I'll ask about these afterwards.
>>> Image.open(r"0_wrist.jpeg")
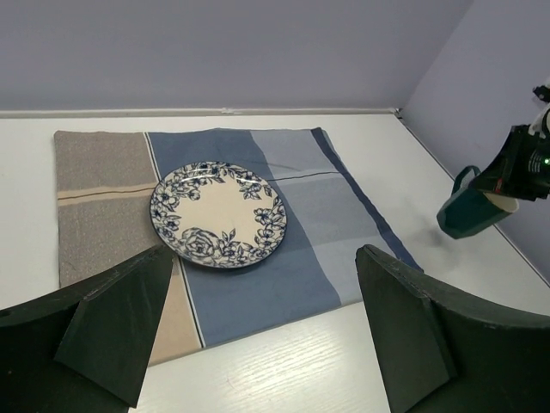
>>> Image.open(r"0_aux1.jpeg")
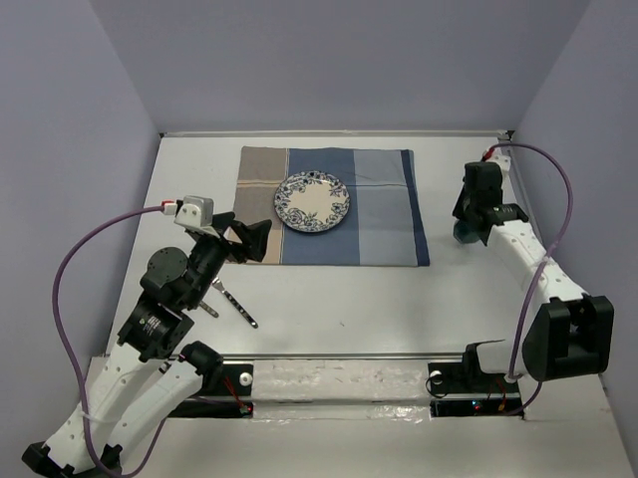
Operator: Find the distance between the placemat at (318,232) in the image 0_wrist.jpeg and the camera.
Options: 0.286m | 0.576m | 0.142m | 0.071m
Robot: 0.576m
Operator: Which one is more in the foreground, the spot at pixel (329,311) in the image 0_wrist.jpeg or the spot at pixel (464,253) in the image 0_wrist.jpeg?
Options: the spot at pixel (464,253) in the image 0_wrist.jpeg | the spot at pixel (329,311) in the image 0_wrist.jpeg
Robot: the spot at pixel (329,311) in the image 0_wrist.jpeg
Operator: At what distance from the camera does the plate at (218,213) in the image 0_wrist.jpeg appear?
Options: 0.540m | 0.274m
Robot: 0.540m
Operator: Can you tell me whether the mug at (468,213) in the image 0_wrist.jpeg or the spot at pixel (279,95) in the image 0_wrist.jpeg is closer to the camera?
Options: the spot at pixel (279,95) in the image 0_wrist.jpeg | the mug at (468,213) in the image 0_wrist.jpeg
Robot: the mug at (468,213) in the image 0_wrist.jpeg
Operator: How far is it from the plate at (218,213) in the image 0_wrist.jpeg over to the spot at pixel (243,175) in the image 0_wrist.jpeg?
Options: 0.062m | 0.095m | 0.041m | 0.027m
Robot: 0.095m
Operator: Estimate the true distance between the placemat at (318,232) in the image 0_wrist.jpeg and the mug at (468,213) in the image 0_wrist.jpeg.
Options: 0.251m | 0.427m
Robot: 0.251m
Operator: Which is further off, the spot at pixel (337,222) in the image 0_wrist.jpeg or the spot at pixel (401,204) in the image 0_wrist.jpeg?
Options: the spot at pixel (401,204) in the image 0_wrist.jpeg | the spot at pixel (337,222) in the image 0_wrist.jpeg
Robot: the spot at pixel (401,204) in the image 0_wrist.jpeg
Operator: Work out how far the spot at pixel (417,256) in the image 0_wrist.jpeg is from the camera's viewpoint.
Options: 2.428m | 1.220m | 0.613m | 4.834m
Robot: 0.613m
